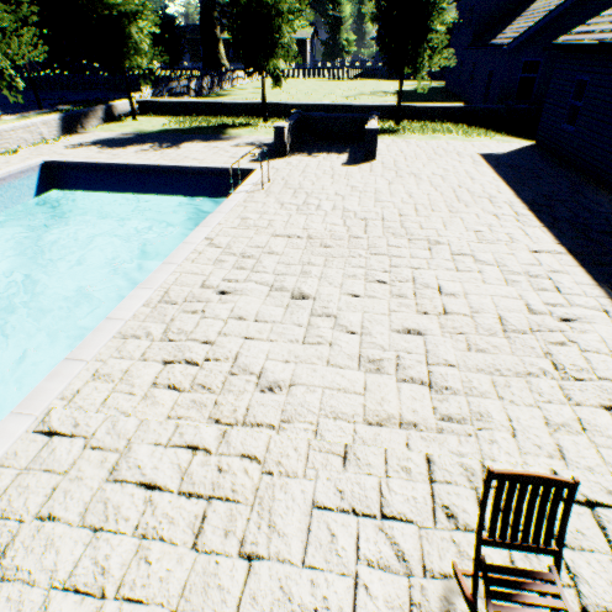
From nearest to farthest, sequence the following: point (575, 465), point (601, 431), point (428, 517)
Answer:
point (428, 517)
point (575, 465)
point (601, 431)

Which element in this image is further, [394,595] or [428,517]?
[428,517]

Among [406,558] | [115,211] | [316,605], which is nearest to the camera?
[316,605]

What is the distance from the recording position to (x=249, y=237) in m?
7.96

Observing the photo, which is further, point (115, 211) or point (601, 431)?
point (115, 211)

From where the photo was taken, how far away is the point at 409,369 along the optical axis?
4.77 m

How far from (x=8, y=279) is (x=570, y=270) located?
13.7m

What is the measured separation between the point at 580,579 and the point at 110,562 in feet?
11.4

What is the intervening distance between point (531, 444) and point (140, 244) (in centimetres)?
1304

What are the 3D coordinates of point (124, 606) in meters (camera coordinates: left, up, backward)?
(1.25, -2.06, -2.93)

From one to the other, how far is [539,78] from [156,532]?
25022 mm

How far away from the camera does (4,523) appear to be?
342 centimetres

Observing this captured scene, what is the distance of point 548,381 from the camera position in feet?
15.0

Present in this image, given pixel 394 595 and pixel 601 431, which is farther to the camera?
pixel 601 431

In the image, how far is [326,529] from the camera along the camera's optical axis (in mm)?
3308

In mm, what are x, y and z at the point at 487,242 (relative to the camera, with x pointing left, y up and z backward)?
(-3612, 1283, -7652)

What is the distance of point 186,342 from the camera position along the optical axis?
17.3 ft

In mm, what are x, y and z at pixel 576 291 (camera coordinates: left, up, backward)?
(-4290, 244, -6128)

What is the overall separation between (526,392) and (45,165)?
15578mm

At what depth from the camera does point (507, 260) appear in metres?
7.01

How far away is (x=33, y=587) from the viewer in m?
3.04

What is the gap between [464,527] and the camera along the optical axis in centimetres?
329

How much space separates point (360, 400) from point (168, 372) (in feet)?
7.51
